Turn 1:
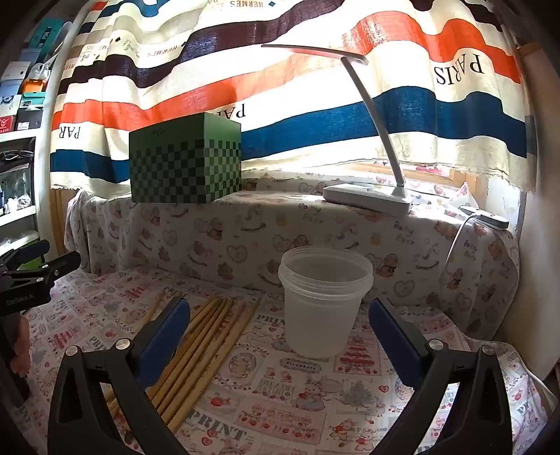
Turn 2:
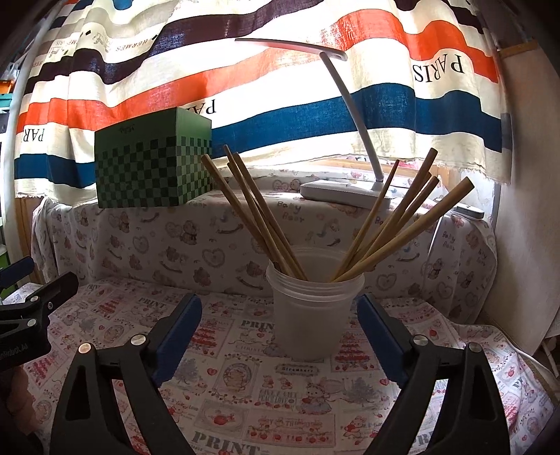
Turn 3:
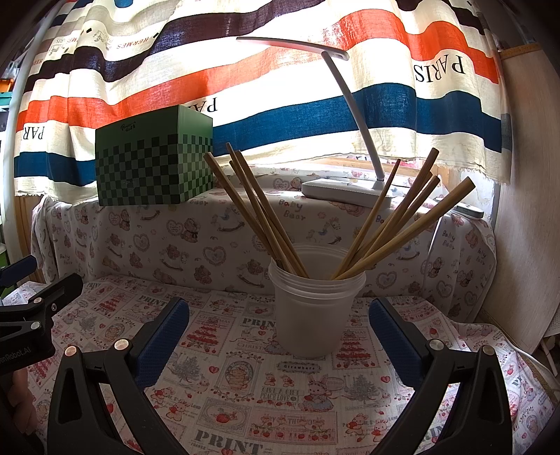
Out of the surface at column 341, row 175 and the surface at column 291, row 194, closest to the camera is the surface at column 291, row 194.
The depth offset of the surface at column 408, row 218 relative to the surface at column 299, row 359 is -5.0 centimetres.
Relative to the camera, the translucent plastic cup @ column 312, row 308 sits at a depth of 17.8 centimetres.
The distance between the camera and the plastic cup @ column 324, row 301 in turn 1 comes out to 17.6 centimetres.
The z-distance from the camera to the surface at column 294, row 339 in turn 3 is 20.3 centimetres.
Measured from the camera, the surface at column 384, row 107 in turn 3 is 22.5 centimetres away.
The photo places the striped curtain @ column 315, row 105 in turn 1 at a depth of 33.2 centimetres.
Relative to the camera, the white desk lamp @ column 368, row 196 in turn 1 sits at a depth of 26.5 centimetres.
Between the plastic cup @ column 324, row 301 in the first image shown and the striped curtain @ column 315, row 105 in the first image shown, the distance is 33.1 centimetres.
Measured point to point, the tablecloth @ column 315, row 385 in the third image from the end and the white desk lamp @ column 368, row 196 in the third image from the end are 23.4 centimetres apart.
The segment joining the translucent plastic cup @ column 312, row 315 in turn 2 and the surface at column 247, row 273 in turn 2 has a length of 15.1 centimetres.
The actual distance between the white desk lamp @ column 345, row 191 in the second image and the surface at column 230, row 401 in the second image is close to 27.4 centimetres.
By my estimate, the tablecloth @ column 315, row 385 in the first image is 17.1 centimetres from the camera.
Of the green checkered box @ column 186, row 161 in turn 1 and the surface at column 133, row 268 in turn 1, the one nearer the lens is the green checkered box @ column 186, row 161 in turn 1.
